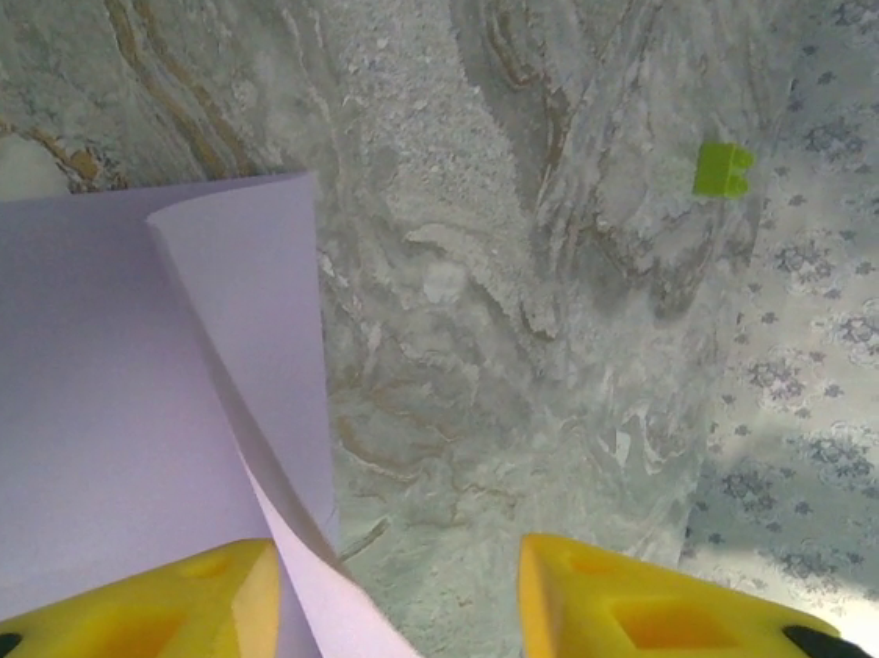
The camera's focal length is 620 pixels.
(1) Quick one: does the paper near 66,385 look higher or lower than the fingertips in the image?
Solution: In the image, the paper near 66,385 appears higher than the fingertips.
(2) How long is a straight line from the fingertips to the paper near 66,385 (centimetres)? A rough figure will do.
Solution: The gap is 8 centimeters.
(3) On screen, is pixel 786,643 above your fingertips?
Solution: No.
